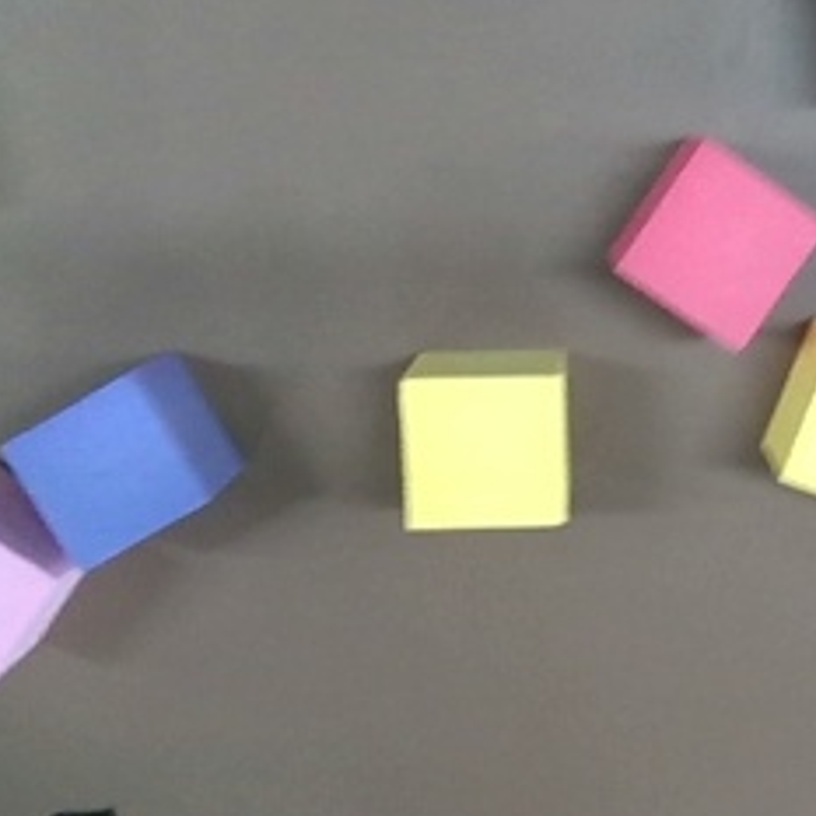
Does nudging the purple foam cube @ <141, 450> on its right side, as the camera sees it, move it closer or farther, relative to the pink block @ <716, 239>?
farther

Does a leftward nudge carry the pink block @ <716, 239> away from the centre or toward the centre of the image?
toward the centre

